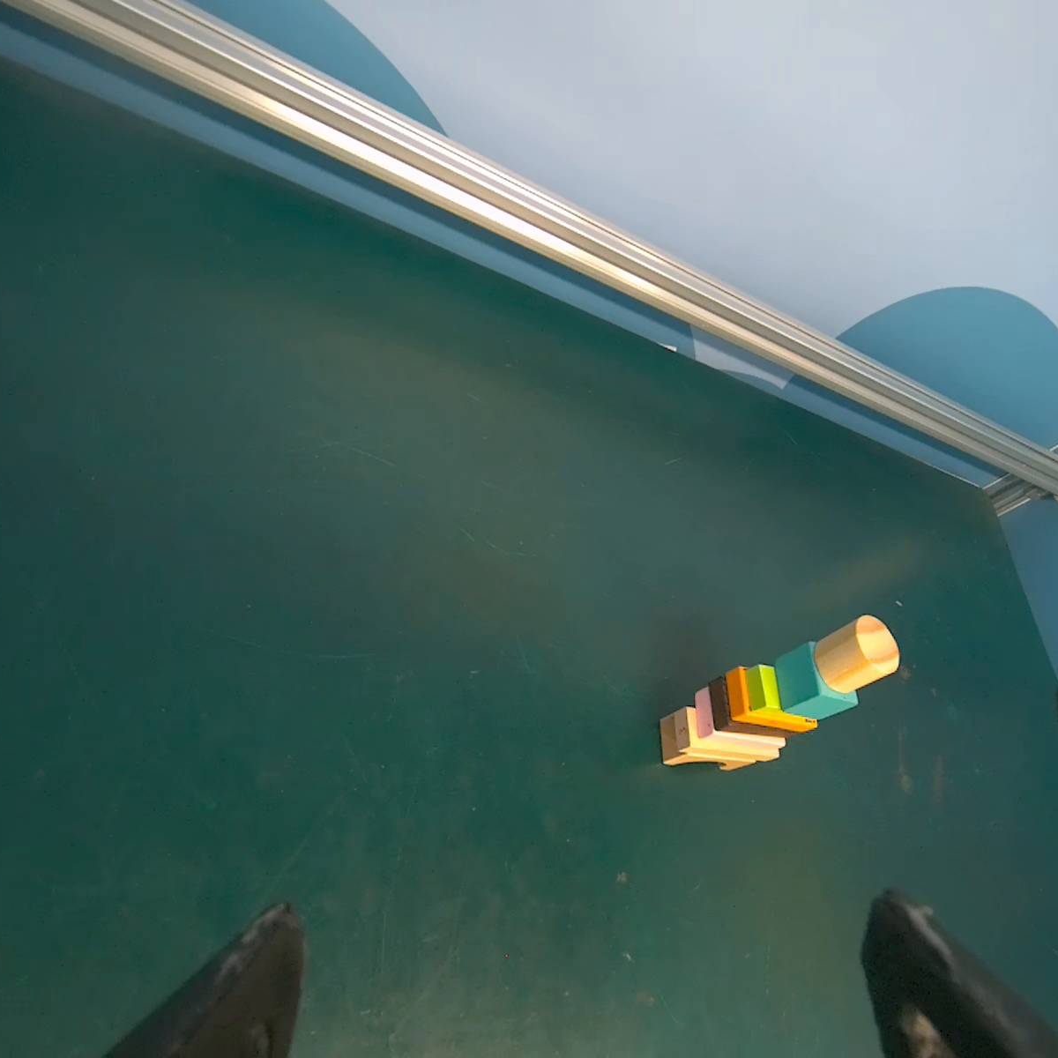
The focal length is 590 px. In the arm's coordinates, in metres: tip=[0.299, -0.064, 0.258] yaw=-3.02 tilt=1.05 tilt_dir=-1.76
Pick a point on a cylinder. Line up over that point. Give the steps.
Cylinder: at (857, 653)
Going straight down, the gripper lands at: (339, 934)
Offset right in the picture: about 0.205 m
Offset up in the picture: about 0.112 m
Picture right, in the arm's axes = (cos(yaw), sin(yaw)) = (cos(-3.02), sin(-3.02)) = (-0.993, -0.121)
Picture up, in the arm's axes = (-sin(yaw), cos(yaw)) = (0.121, -0.993)
Move = offset right * picture right + offset up * picture up = 0.205 * (-0.993, -0.121) + 0.112 * (0.121, -0.993) = (-0.190, -0.136) m
Target = tip + move = (0.299, -0.064) + (-0.190, -0.136) = (0.109, -0.200) m
Distance to move = sqrt((-0.190)^2 + (-0.136)^2) = 0.234 m
Already lined up (within 0.02 m)? 0.234 >= 0.02, so no
